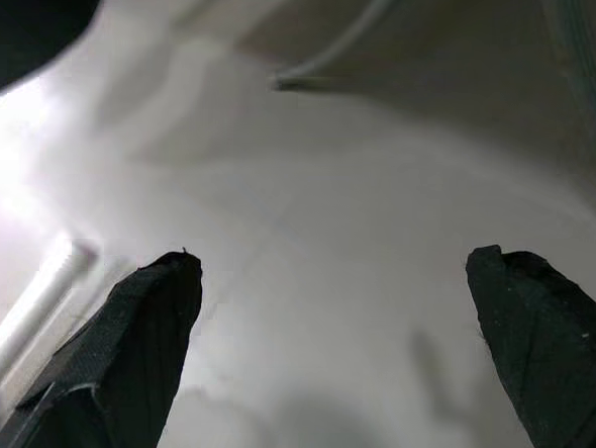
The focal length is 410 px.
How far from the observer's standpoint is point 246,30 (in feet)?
2.722

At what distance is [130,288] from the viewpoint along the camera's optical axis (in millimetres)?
77

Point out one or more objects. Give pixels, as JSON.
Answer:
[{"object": "white tube", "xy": [35, 293]}]

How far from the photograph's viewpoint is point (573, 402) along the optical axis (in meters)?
0.067

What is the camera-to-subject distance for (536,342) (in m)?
0.073

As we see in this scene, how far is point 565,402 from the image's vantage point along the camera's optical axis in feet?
0.226

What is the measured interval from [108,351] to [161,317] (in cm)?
1.5

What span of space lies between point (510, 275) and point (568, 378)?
22 mm

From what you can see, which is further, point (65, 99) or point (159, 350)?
point (65, 99)

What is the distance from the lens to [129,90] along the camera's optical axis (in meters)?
0.836

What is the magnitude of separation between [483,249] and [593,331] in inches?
1.30

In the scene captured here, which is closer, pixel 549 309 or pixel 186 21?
pixel 549 309

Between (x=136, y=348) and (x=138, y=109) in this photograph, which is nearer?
(x=136, y=348)

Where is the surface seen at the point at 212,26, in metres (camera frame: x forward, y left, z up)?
(0.856, 0.180, 0.418)

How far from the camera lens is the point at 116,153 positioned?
0.790 metres

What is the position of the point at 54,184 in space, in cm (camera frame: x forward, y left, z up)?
(78.9, 47.4, 7.7)

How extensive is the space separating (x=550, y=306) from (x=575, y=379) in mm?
13

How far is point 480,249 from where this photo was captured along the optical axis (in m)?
0.099
